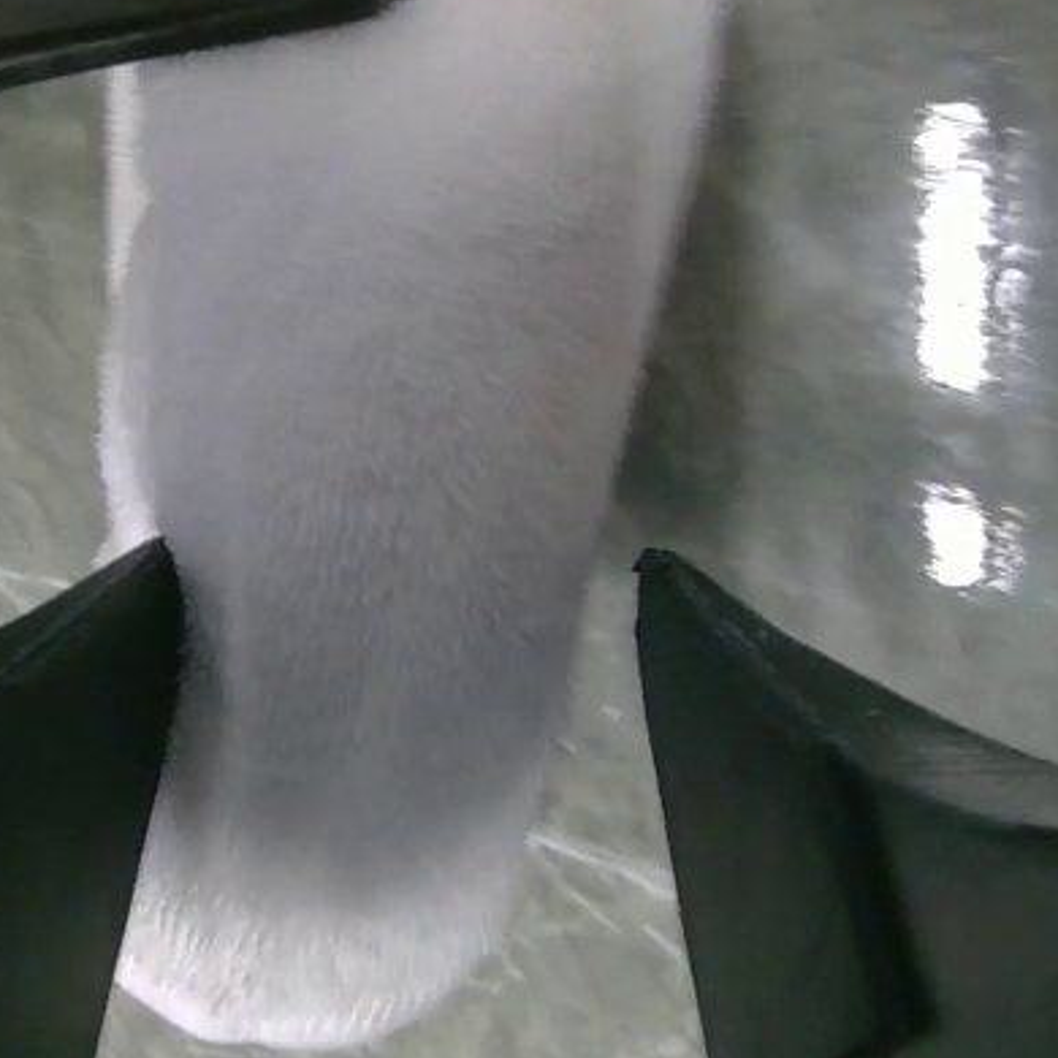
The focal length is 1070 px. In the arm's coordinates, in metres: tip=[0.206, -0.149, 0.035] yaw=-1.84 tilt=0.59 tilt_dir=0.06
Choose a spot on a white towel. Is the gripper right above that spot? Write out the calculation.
White towel: pixel (394, 229)
Going straight down, the gripper lands at: (412, 567)
Error right in the picture ≈ 0.000 m
Error up in the picture ≈ 0.048 m
Picture right, in the arm's axes = (cos(yaw), sin(yaw)) = (cos(-1.84), sin(-1.84)) = (-0.266, -0.964)
Picture up, in the arm's axes = (-sin(yaw), cos(yaw)) = (0.964, -0.266)
Move = error right × picture right + error up × picture up = 0.000 × (-0.266, -0.964) + 0.048 × (0.964, -0.266) = (0.046, -0.013) m
New position = tip + move = (0.206, -0.149) + (0.046, -0.013) = (0.252, -0.162) m
Distance to move = √(0.046² + (-0.013)²) = 0.048 m
Lined up (within 0.02 m)? 0.048 ≥ 0.02, so no
